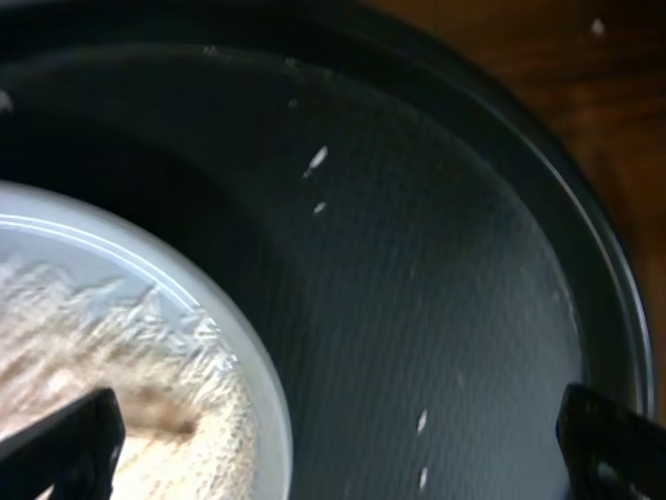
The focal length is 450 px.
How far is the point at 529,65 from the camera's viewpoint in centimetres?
16.4

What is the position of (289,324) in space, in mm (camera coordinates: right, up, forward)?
(-15, -26, 161)

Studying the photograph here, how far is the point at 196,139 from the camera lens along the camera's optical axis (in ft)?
0.468

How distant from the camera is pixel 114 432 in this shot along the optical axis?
3.69 inches

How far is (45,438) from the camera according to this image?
0.072 m

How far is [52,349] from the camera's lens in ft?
0.444

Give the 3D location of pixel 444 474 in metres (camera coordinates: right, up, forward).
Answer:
(0.047, -0.095, 0.188)

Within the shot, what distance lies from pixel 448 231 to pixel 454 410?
0.075 m

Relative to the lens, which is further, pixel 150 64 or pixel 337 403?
pixel 337 403

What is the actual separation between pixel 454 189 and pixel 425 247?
0.024 meters

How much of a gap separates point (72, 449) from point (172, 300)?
70 millimetres

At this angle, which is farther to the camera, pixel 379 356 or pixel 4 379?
pixel 379 356

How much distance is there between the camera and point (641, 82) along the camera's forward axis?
0.176 metres

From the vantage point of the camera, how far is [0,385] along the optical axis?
13.1cm

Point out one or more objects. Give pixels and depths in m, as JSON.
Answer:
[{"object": "round black tray", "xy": [482, 264], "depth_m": 0.172}]

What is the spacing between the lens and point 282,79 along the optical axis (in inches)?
5.69

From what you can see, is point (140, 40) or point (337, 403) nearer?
point (140, 40)

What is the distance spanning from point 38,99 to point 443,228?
0.135m
